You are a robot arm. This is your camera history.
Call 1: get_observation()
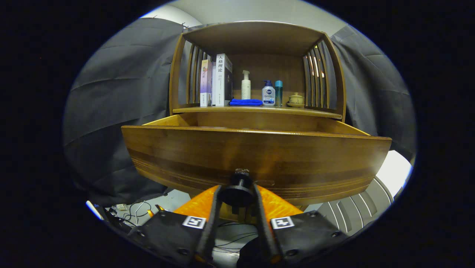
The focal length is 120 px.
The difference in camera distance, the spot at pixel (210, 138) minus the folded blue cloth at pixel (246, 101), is -34cm.
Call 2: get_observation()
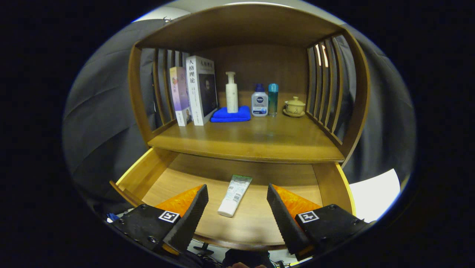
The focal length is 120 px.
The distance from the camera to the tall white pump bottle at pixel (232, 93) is 40cm.
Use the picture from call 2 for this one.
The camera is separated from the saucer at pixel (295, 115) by 42cm.
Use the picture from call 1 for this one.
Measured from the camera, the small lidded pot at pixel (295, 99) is 49cm away.
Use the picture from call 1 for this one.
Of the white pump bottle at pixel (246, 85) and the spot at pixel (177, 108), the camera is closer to the spot at pixel (177, 108).
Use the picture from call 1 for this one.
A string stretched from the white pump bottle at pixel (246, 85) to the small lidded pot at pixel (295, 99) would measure 24cm.
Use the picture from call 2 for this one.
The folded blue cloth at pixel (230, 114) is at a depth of 40cm.
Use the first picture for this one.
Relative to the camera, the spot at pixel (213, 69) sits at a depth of 43cm.
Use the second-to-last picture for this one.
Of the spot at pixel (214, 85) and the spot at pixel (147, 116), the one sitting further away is the spot at pixel (147, 116).
